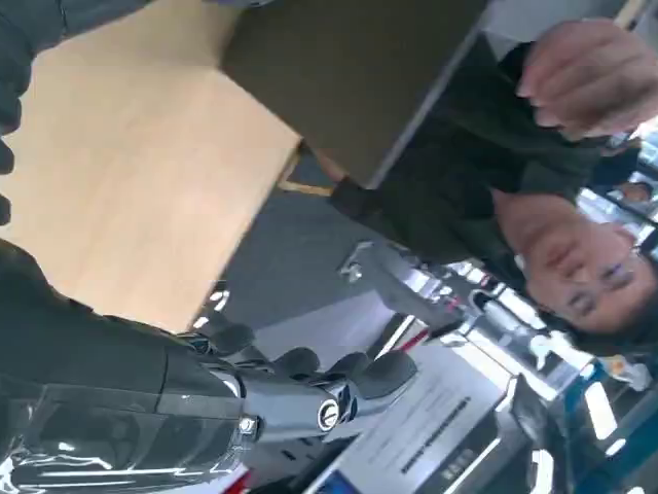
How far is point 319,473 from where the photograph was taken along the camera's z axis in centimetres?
132.6

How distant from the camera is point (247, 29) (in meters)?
0.417

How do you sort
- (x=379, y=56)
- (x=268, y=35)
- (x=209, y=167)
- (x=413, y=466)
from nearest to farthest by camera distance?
(x=379, y=56)
(x=268, y=35)
(x=209, y=167)
(x=413, y=466)

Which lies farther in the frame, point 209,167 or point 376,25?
point 209,167

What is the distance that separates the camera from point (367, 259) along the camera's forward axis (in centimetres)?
392.6

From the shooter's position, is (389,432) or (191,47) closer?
(191,47)

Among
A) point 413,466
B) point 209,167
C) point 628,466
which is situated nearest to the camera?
point 209,167

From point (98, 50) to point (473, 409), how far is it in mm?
7518

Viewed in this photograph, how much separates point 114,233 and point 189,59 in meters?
0.203

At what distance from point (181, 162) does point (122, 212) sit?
0.085 meters

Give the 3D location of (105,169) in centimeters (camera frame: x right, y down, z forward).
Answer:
(-21.7, -7.5, 42.1)

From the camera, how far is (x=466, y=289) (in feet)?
6.568

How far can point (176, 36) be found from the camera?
0.395 m

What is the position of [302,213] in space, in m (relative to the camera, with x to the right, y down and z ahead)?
(-0.160, -0.198, 2.650)

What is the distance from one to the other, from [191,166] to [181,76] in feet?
0.377

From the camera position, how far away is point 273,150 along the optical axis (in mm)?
624

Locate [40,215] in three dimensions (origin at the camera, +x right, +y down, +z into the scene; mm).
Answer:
(-265, -29, 393)

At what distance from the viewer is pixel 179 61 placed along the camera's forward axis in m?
0.414

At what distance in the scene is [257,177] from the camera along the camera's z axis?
634 mm

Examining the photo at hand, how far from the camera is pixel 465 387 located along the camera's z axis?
7.036 meters

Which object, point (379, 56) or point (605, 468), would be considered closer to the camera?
point (379, 56)

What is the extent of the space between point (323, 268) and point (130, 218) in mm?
3013

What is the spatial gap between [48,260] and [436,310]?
3.358 m
